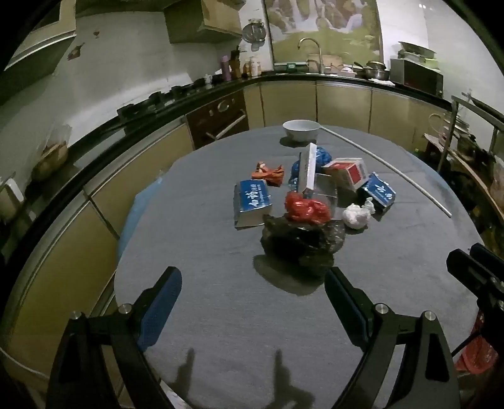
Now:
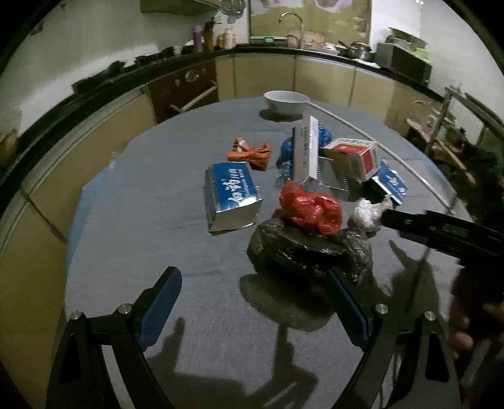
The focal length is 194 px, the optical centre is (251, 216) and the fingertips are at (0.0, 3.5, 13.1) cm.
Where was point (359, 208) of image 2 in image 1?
[347, 210]
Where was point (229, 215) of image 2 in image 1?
[248, 215]
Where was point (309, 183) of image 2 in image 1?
[307, 192]
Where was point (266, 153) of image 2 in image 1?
[281, 173]
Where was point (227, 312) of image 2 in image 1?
[242, 279]
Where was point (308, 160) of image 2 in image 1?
[306, 176]
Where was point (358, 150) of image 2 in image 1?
[346, 166]
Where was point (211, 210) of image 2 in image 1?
[237, 212]
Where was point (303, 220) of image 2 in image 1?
[299, 217]
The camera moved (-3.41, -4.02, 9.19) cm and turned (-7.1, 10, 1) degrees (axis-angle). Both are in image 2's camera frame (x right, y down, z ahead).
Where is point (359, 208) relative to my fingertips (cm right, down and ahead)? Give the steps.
In image 1: (347, 210)
Lens distortion: large, but it has little effect on this depth
Corrected for the turn = (347, 210) rotated by (7.1, -10, -1) degrees = (308, 186)
Parallax in x = 308 − 359 = -51 px
Pixels from centre = 308 − 251 = 57 px
Depth = (focal length × move right − pixels from centre × move ahead) / parallax = (194 × (-3.41) − 57 × 9.19) / (-51) = (-661.54 − 523.83) / (-51) = -1185.37 / (-51) = 23.2 cm
Right of the camera ≈ 14.5 cm
Down from the camera ≈ -1.0 cm
Offset = (right, down, depth) − fingertips = (14.5, -1.0, 23.2) − (0.0, 3.5, 13.1) = (14.5, -4.5, 10.1) cm
Between the fingers? no
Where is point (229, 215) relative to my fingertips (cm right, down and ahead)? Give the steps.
In image 1: (248, 215)
Lens distortion: small
Corrected for the turn = (248, 215) rotated by (7.1, -10, -1) degrees = (213, 191)
Parallax in y = 191 − 215 = -24 px
Pixels from centre = 191 − 216 = -25 px
Depth = (focal length × move down − pixels from centre × move ahead) / parallax = (194 × (-4.02) − (-25) × 9.19) / (-24) = (-779.88 − (-229.75)) / (-24) = -550.13 / (-24) = 22.9 cm
Right of the camera = (x − centre x) × depth / focal length = (229 − 251) × 22.9 / 194 = -2.6 cm
Down from the camera = (y − centre y) × depth / focal length = (215 − 216) × 22.9 / 194 = -0.1 cm
Offset = (right, down, depth) − fingertips = (-2.6, -0.1, 22.9) − (0.0, 3.5, 13.1) = (-2.6, -3.6, 9.8) cm
Between the fingers? no
